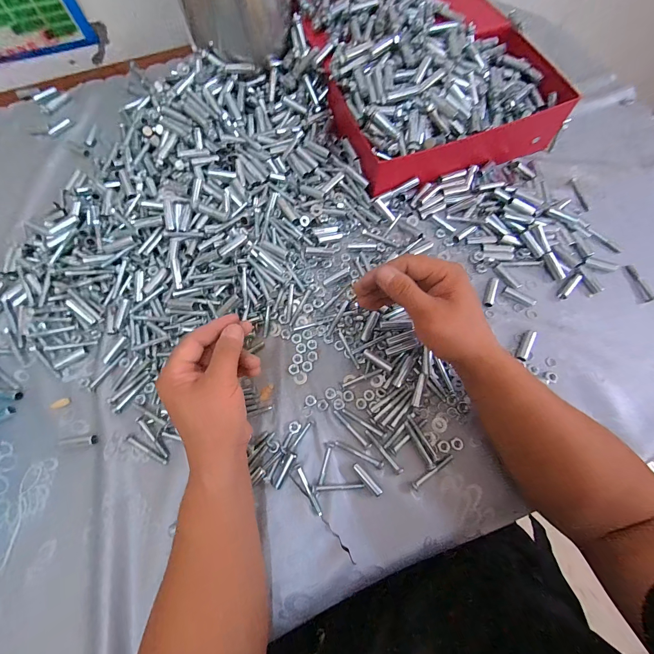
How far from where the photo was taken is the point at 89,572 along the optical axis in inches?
12.20

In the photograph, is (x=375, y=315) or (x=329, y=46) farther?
(x=329, y=46)

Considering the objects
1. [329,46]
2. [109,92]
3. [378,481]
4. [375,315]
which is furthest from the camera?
[109,92]

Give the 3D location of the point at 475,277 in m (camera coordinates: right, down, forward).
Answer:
(0.200, -0.067, 0.419)

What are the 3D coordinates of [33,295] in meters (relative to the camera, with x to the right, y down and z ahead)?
(-0.382, -0.041, 0.405)

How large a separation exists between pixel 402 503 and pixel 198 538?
0.664 ft

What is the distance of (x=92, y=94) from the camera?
536 mm

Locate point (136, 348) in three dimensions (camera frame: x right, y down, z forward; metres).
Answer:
(-0.235, 0.026, 0.383)

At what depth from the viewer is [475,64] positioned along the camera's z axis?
42.0 cm

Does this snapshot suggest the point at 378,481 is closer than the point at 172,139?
Yes

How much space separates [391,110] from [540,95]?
24.0 centimetres

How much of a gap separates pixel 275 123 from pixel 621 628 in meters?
0.699

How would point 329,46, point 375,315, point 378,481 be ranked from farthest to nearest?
point 329,46 > point 375,315 > point 378,481

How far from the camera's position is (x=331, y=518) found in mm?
326

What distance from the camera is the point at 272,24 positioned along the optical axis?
1.512 feet

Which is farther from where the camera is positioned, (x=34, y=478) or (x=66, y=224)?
(x=66, y=224)

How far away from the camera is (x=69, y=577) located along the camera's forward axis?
310 millimetres

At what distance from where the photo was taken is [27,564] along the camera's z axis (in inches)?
12.45

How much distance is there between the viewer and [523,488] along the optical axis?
317 mm

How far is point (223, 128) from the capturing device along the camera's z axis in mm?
474

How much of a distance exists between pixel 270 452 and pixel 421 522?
17.5 centimetres

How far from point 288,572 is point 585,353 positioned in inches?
16.61

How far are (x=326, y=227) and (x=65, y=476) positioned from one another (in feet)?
1.422
